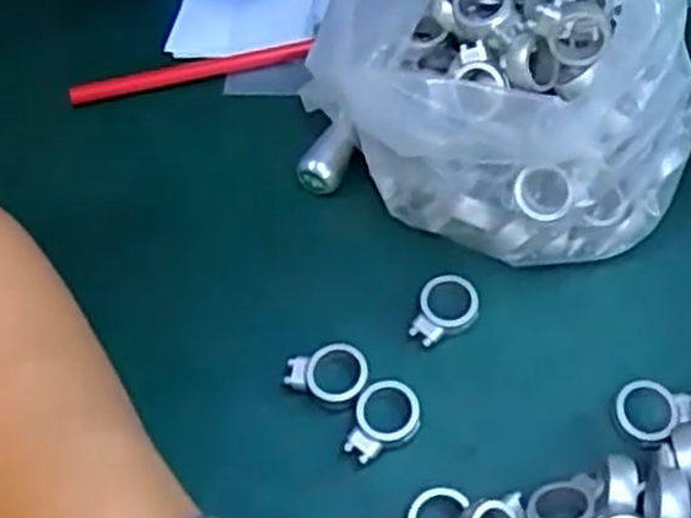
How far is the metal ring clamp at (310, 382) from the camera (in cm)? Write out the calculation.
Opposite edges: (284, 375), (369, 375)
Physical span ~ 3.6 cm
Span in pixels = 369 - 284 = 85 px
Focal length ~ 860 px
Distance = focal length * physical span / span in pixels = 860 * 3.6 / 85 = 36.4 cm
